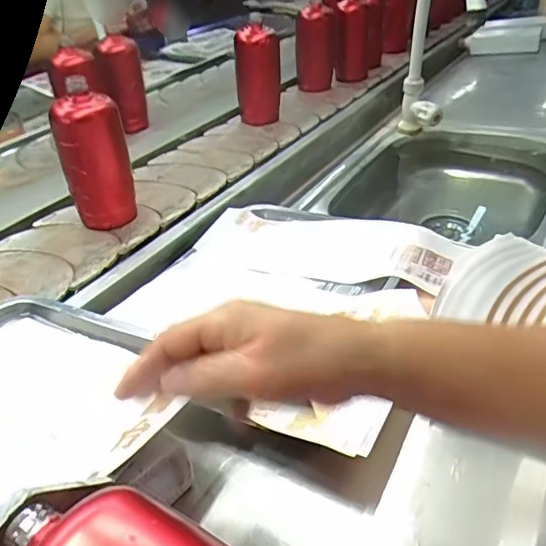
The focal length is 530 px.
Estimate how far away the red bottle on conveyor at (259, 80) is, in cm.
102.2
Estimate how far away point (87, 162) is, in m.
0.659
